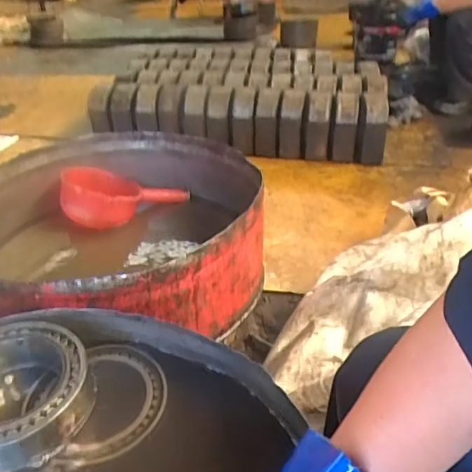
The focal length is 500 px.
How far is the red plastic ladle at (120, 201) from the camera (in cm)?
117.6
